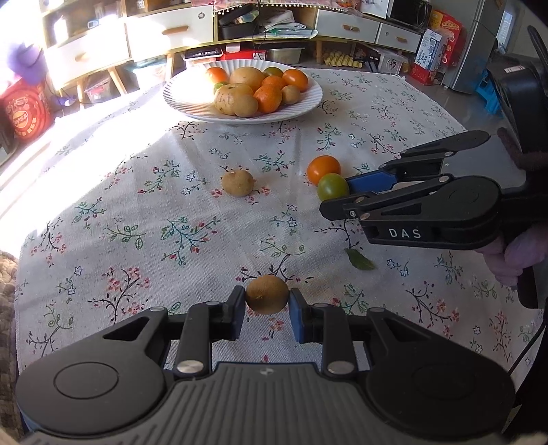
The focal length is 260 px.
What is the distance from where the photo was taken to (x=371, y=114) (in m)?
0.343

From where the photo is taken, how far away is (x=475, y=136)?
0.429 ft

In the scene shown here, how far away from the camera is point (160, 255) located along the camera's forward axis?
19.0cm

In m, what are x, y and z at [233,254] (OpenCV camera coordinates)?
(-0.025, 0.016, 0.196)

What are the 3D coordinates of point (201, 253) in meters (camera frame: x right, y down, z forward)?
(-0.050, 0.015, 0.194)

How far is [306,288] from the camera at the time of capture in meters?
0.184

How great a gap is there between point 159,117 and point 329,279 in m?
0.286

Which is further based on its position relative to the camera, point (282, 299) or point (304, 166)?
point (304, 166)

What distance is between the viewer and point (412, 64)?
1.363m

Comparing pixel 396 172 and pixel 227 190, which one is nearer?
pixel 396 172

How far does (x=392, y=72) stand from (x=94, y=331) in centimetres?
198.1

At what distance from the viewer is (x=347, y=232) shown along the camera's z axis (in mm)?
214

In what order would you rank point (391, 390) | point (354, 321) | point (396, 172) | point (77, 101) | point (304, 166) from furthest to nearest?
point (77, 101) → point (304, 166) → point (396, 172) → point (354, 321) → point (391, 390)

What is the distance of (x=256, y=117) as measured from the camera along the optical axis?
0.275 m

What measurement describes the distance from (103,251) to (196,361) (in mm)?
169

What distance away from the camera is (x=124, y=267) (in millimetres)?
180

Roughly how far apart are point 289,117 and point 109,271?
22.3 centimetres

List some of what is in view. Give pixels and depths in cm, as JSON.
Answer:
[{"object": "loose green leaf", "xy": [360, 259], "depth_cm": 20.1}, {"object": "table", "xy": [143, 212], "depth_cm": 20.8}, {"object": "small brown kiwi", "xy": [266, 295], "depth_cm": 14.0}]
